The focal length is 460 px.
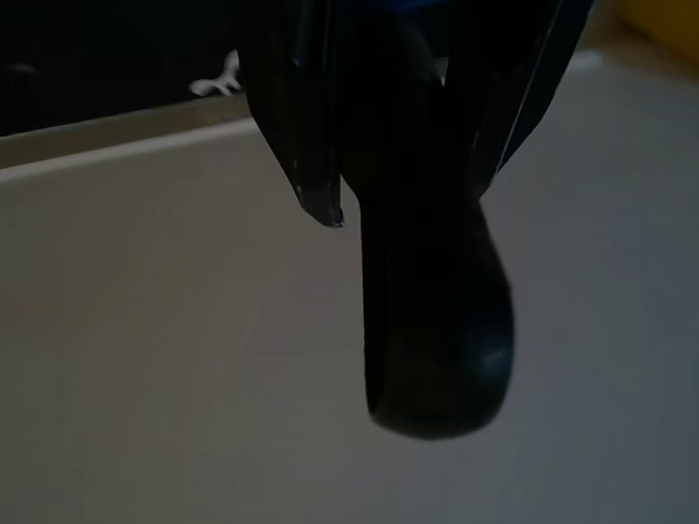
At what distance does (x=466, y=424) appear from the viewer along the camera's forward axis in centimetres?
6.4

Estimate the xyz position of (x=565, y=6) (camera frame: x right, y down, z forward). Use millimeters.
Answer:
(28, -33, 60)

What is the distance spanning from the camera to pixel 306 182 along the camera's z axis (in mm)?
81

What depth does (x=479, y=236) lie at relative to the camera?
2.53 inches

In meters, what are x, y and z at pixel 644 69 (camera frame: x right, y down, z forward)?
(0.509, -0.332, 0.806)

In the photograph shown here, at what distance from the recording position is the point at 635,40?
0.827 metres

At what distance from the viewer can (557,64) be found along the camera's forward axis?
0.066m

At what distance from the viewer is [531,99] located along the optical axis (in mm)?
69

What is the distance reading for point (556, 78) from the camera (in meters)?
0.068

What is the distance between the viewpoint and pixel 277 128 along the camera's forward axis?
7.2 centimetres

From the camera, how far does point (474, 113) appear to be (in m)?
0.071
